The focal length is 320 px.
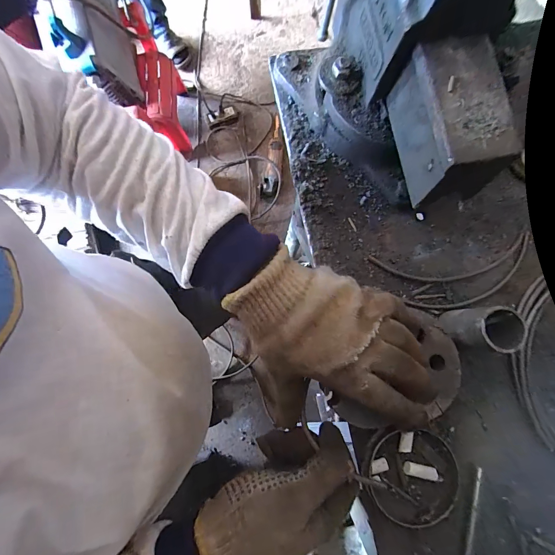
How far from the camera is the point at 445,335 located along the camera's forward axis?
1.032 ft

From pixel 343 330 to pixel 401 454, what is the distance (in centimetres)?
18.8

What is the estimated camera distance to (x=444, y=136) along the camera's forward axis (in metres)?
0.25

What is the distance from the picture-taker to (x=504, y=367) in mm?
347

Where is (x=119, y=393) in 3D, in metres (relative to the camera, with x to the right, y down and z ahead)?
(-0.110, 0.081, 0.224)

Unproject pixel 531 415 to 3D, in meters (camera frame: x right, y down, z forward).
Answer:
(0.266, 0.144, 0.335)

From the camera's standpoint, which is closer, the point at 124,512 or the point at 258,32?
the point at 124,512

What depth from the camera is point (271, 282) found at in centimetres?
24.0

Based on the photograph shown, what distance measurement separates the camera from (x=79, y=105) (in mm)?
216

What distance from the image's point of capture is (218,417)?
1161 mm

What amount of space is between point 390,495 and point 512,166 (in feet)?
1.31

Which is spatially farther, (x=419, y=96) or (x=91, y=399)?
(x=419, y=96)

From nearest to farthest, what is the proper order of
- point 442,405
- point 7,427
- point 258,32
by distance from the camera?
1. point 7,427
2. point 442,405
3. point 258,32

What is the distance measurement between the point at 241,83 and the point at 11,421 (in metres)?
1.53

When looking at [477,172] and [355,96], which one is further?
[355,96]

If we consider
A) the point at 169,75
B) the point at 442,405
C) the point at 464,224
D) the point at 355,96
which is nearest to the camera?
the point at 442,405

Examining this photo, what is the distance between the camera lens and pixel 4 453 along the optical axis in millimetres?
169

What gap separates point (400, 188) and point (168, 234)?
26.8cm

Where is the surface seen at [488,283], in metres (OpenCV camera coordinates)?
(0.240, 0.007, 0.364)

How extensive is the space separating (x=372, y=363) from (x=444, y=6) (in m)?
0.27

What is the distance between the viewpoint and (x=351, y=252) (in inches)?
14.51

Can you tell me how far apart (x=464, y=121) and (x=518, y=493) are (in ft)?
1.14

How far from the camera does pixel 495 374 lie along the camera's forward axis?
0.35 meters
